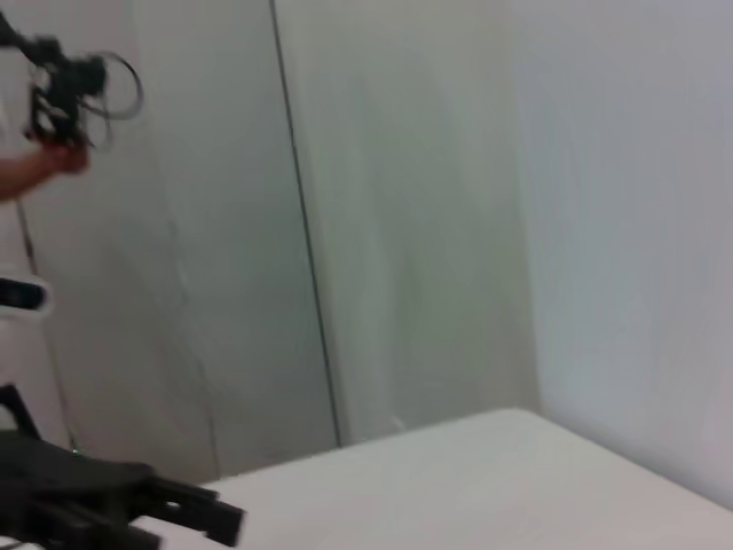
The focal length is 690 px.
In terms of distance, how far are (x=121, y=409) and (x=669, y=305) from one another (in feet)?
5.484

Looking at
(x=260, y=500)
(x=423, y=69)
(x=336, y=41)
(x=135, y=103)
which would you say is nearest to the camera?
(x=260, y=500)

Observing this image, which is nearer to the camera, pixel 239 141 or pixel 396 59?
pixel 396 59

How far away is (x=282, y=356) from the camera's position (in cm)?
197.3

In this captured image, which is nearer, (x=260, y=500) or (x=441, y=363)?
(x=260, y=500)

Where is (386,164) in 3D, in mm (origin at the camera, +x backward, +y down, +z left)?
(-1263, -206, -22)

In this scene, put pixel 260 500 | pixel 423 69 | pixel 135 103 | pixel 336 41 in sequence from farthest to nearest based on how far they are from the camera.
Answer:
pixel 135 103, pixel 336 41, pixel 423 69, pixel 260 500

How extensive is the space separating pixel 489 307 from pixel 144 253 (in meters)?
1.172

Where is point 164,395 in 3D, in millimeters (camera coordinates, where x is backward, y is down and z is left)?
(-1948, 332, 586)

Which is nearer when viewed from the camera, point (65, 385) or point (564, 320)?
point (564, 320)

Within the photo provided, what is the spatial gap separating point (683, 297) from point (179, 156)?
1.490 meters

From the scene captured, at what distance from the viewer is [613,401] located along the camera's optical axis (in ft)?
2.380

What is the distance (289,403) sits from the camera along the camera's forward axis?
199.8 centimetres

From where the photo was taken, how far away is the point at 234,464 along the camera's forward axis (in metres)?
2.009

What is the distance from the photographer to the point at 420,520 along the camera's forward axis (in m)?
0.623

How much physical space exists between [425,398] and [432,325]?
0.170m

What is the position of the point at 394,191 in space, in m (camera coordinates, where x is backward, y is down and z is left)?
(-1.253, -0.154, -0.037)

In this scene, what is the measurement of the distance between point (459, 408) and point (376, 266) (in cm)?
37.8

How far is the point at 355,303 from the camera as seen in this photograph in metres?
1.603

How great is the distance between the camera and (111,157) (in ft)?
5.914

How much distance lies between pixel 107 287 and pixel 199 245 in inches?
10.62

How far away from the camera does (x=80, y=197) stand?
182.0 cm

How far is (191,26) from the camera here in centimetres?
173.7
